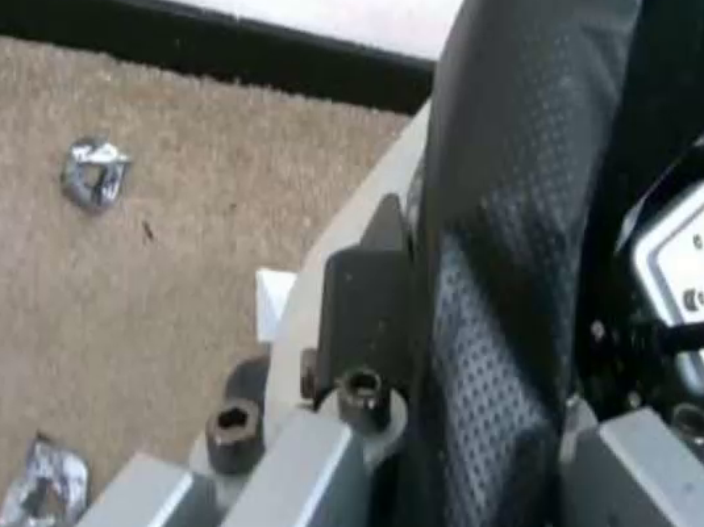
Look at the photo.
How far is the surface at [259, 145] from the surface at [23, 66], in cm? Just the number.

21

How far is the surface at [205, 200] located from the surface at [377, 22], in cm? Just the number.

20

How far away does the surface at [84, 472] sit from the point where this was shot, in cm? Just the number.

43

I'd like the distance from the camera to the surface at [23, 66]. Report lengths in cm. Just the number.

56

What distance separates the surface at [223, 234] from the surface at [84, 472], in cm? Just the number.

18

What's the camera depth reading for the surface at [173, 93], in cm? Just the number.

59

